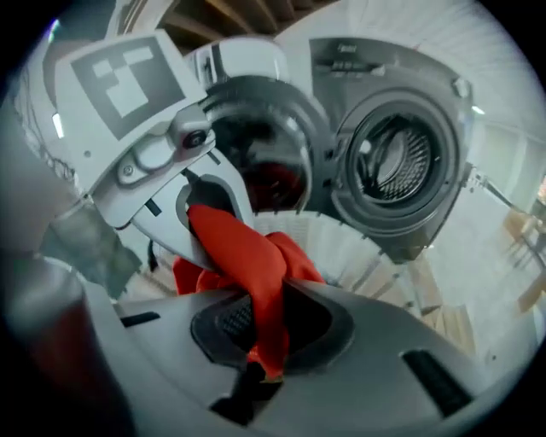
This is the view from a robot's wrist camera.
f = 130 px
[request] What distance separates the spot at x=198, y=174 from the camera, in centimetres?
[reply] 9.2
[request] If you measured from the camera, would the spot at x=362, y=223 or the spot at x=167, y=240 be closer?
[reply] spot at x=167, y=240
[request] Of the spot at x=382, y=207 and the spot at x=233, y=183, which has the smaller depth?
[reply] spot at x=233, y=183
[request] Please report the distance between the lens and the spot at x=179, y=137. Give it in centimetres.
[reply] 6.5
[request] Depth estimate for the spot at x=164, y=151, please. Give it in centimetres.
[reply] 6.4
